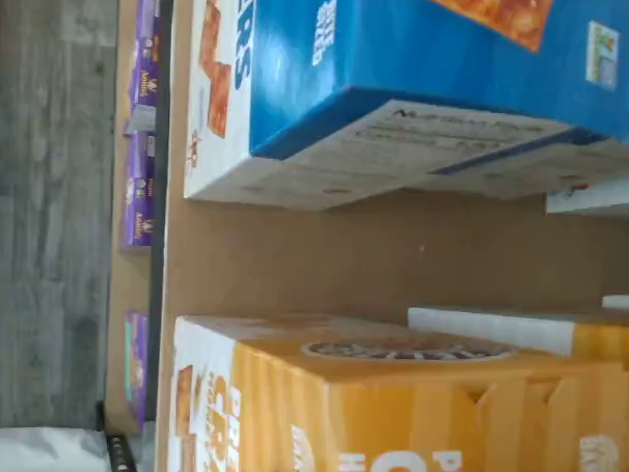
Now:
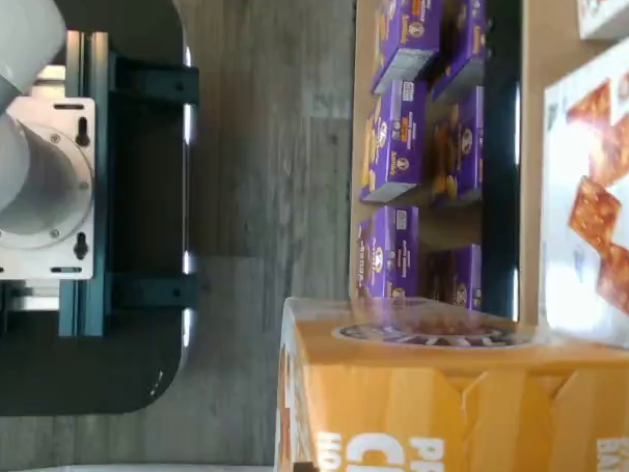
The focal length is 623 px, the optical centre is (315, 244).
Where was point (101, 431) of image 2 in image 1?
out of view
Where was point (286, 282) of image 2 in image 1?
[42, 225]
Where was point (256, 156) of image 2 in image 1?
[5, 81]
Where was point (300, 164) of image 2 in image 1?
[59, 93]
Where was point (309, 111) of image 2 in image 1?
[70, 36]
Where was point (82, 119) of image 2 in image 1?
out of view
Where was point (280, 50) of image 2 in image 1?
out of view
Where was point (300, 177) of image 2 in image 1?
[59, 109]
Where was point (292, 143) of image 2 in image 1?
[49, 70]
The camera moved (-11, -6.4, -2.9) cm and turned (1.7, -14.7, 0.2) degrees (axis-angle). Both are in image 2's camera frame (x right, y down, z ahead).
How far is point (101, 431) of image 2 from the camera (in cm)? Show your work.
Match in image 1: out of view, so can't triangulate
Depth ≈ 101.9 cm
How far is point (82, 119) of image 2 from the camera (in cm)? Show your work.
Match in image 1: out of view, so can't triangulate
Depth ≈ 65.8 cm
